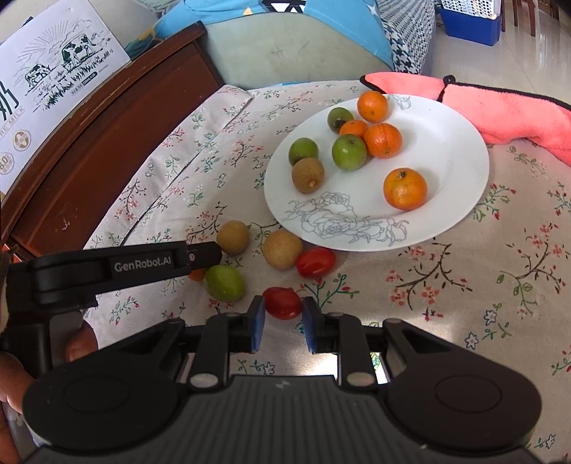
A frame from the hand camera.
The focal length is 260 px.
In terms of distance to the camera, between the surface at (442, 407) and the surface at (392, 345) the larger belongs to the surface at (392, 345).
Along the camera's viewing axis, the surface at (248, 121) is 0.37 metres out.
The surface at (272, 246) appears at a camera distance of 0.19 metres.
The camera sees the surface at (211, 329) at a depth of 0.08 metres.
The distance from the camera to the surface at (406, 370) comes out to 0.06 metres.
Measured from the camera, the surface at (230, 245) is 0.21 metres away.
